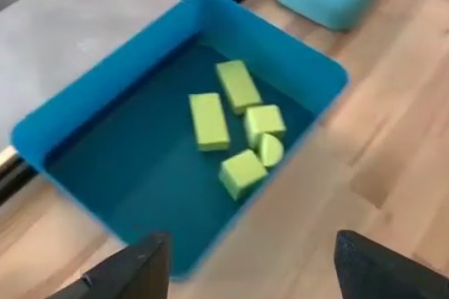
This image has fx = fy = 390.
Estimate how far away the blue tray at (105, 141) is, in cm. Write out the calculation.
Real span ≈ 25.2 cm
Opposite edges: (93, 213), (256, 16)
Span in the image = sqrt((256 - 93)^2 + (213 - 16)^2) = 256 px
Distance from the camera = focal length * real span / span in the image = 390 * 25.2 / 256 = 38.4 cm
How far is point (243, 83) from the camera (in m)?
0.410
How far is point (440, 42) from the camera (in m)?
0.488
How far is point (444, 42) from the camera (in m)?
0.489
